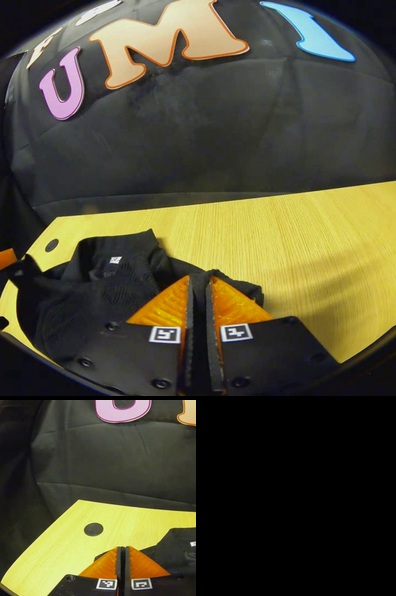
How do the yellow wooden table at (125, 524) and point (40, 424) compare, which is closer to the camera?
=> The yellow wooden table at (125, 524).
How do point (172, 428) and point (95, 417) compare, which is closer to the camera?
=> Point (172, 428).
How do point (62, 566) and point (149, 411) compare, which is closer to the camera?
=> Point (62, 566).
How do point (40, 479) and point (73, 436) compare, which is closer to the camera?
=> Point (73, 436).
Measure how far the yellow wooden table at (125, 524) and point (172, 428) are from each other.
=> 0.393 metres.
